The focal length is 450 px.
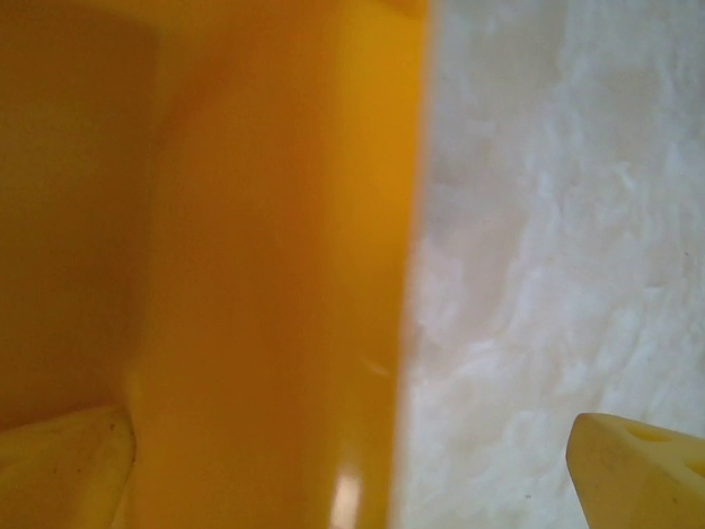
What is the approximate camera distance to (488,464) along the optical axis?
164mm

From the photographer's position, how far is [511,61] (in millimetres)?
161

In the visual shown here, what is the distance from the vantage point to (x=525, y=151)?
16.7 centimetres

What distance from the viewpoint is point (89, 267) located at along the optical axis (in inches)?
3.55

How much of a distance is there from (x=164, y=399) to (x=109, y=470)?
17mm

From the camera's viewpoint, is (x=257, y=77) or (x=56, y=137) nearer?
(x=56, y=137)

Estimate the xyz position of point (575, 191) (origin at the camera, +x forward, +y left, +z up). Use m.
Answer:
(0.186, -0.094, 0.031)

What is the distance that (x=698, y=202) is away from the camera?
254mm

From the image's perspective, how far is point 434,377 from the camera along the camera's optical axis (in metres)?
0.15

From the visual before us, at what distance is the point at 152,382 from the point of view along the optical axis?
0.315ft

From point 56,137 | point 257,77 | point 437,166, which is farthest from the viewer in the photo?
point 437,166

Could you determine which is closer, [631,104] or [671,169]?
[631,104]

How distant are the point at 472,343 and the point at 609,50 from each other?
0.483 ft

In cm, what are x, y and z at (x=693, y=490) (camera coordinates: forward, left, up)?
(6.2, -4.8, -3.2)

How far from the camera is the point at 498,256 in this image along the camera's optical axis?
16.2cm

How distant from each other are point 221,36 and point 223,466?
0.331ft

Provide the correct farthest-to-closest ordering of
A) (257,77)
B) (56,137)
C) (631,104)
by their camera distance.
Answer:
(631,104) → (257,77) → (56,137)

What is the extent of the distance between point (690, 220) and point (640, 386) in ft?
0.33

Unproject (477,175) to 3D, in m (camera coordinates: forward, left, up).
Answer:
(0.154, -0.043, 0.031)

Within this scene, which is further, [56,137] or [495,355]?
[495,355]

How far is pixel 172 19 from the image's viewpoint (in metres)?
0.10

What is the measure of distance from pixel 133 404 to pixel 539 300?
0.483 feet
